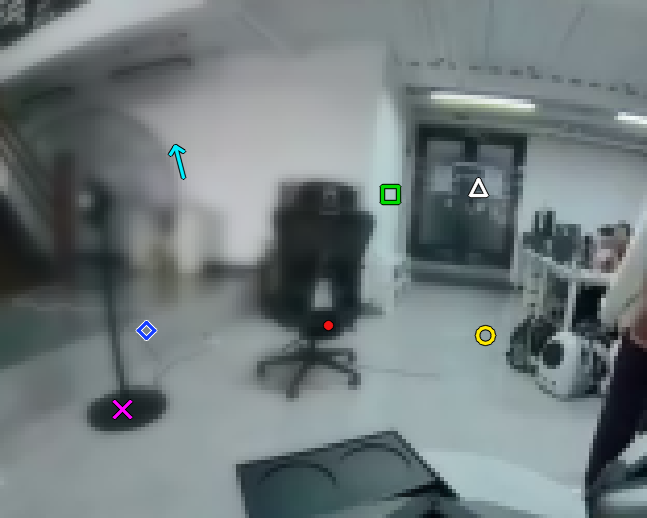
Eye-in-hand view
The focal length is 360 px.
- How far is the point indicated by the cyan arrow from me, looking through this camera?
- 14.7ft
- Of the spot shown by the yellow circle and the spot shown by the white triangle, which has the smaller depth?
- the spot shown by the yellow circle
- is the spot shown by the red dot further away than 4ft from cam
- yes
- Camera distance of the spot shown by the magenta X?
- 5.8ft
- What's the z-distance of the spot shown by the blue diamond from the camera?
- 8.2ft
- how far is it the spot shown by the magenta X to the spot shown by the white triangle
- 15.5ft
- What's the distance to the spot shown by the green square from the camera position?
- 14.4ft
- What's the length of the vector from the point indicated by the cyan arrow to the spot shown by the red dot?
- 11.7ft
